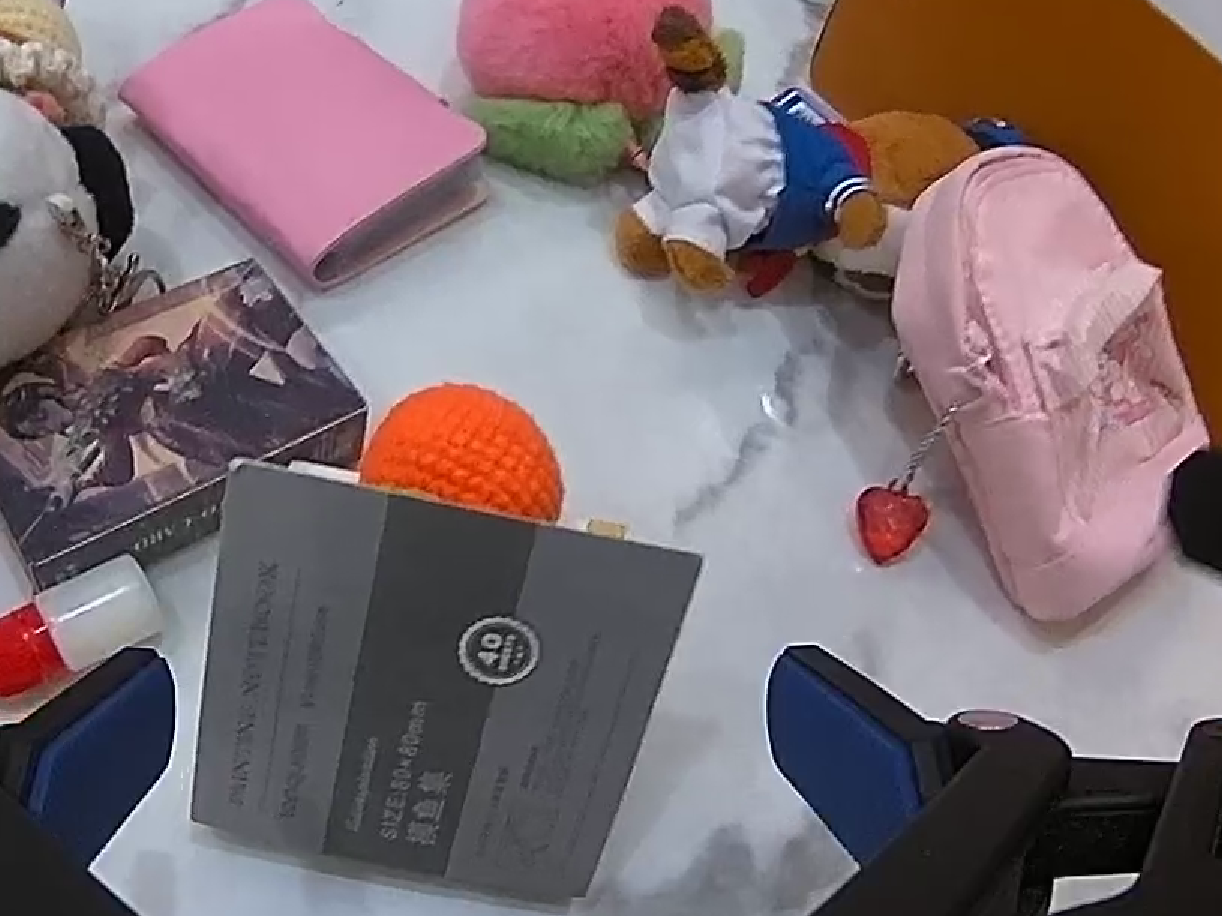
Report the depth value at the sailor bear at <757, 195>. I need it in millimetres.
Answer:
305 millimetres.
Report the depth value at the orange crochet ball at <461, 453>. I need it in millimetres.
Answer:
220 millimetres.
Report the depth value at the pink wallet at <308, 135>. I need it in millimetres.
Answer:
321 millimetres.
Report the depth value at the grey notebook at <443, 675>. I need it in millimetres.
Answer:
193 millimetres.
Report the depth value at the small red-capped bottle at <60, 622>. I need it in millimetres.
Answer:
223 millimetres.
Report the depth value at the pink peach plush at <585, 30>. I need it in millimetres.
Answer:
325 millimetres.
